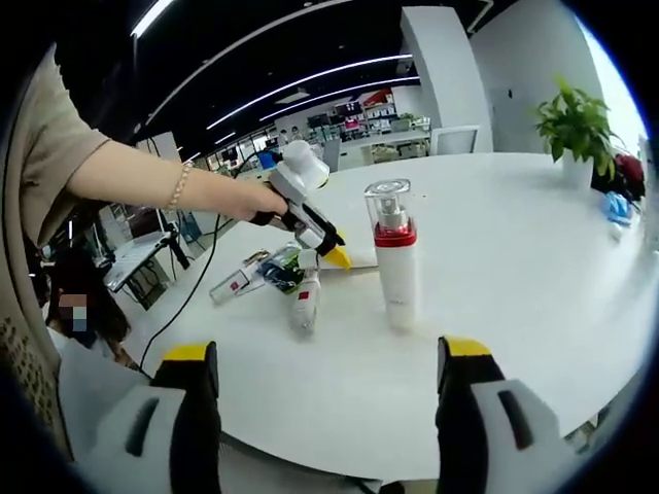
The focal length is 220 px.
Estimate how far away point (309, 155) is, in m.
0.261
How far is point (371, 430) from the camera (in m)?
0.139
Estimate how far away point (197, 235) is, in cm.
354.9
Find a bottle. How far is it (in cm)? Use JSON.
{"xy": [387, 196], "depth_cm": 16.4}
